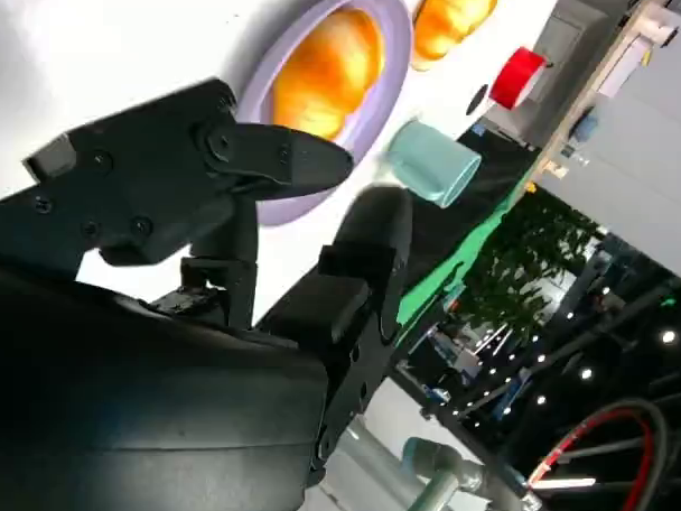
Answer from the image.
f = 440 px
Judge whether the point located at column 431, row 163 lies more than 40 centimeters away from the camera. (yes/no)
Yes.
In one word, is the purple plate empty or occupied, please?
Occupied
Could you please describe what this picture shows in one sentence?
A black robotic gripper reaches over a white table holding bread on a purple plate, a light teal cup and a red object, with a cluttered indoor space behind.
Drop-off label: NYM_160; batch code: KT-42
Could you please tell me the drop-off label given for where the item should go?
NYM_160
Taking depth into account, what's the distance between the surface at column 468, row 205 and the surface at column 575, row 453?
It comes to 370.4 centimeters.
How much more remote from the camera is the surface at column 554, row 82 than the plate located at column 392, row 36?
155.7 centimeters.
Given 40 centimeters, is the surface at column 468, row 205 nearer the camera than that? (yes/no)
No.
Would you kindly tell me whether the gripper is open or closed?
The gripper is open.
